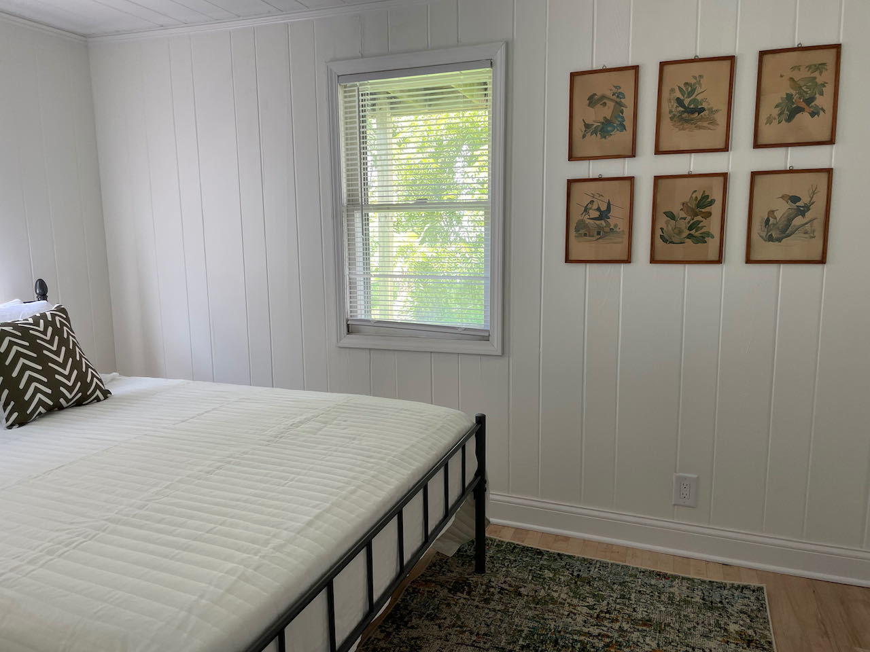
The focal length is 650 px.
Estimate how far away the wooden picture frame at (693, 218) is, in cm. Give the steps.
Edges: (688, 174), (688, 264)
True size ~ 32.0 cm
Size in pixels = 264 - 174 = 90 px
Depth = focal length * true size / size in pixels = 650 * 32.0 / 90 = 231.1 cm
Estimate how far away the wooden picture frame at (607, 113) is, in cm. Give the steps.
Edges: (603, 68), (603, 159)
True size ~ 33.0 cm
Size in pixels = 159 - 68 = 91 px
Depth = focal length * true size / size in pixels = 650 * 33.0 / 91 = 235.7 cm
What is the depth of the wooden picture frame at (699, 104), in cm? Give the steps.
Edges: (696, 57), (696, 153)
True size ~ 33.1 cm
Size in pixels = 153 - 57 = 96 px
Depth = focal length * true size / size in pixels = 650 * 33.1 / 96 = 224.1 cm
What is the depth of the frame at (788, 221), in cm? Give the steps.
Edges: (790, 169), (790, 263)
True size ~ 31.9 cm
Size in pixels = 263 - 169 = 94 px
Depth = focal length * true size / size in pixels = 650 * 31.9 / 94 = 220.6 cm
